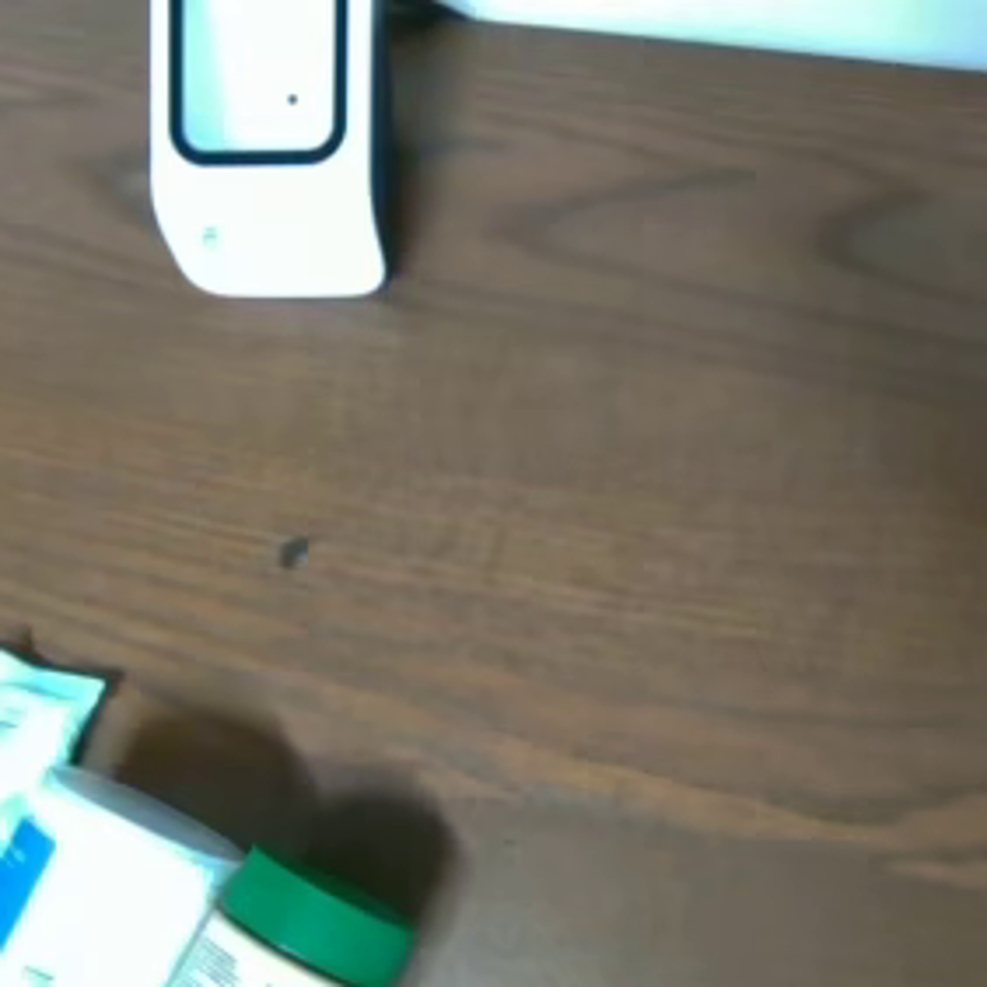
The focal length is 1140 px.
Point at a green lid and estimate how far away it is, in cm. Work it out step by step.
Pixel: (309, 915)
Edges: (233, 879), (405, 965)
Apparent size = sqrt((405 - 233)**2 + (965 - 879)**2) = 192 px
Physical size ~ 6.5 cm
Depth = focal length * physical size / apparent size = 1140 * 6.5 / 192 = 38.6 cm
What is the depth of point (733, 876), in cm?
42.5
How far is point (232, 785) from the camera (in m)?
0.45
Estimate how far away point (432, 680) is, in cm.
45.3
